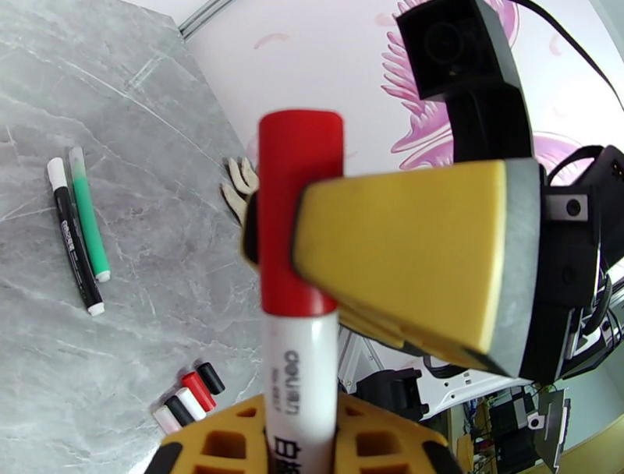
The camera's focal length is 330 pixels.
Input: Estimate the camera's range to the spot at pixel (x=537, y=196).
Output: 6 centimeters.
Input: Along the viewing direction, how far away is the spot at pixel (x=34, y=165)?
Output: 20 centimeters.
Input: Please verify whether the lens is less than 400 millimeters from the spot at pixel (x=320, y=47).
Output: No.
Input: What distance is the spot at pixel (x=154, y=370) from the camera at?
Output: 25 centimeters.
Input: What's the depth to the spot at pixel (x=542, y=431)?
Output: 54 centimeters.
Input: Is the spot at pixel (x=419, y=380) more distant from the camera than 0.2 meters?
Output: Yes.
